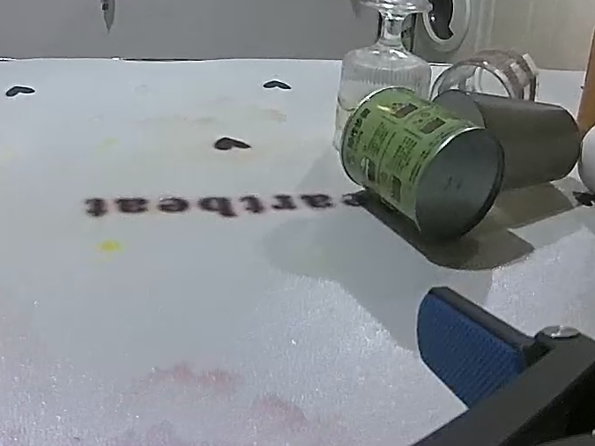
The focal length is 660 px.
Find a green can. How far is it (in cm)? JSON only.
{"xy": [434, 166], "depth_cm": 34.0}
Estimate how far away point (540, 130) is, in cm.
40.7
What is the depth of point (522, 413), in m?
0.070
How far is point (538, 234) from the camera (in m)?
0.374
